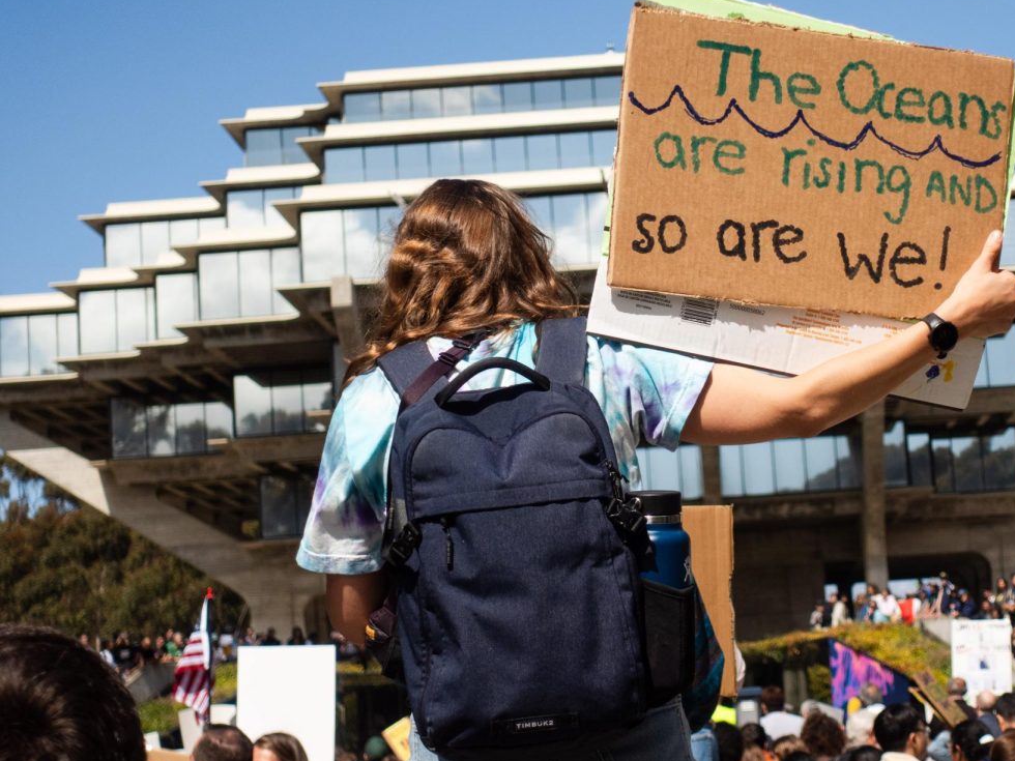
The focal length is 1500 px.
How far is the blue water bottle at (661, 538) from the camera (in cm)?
249.2
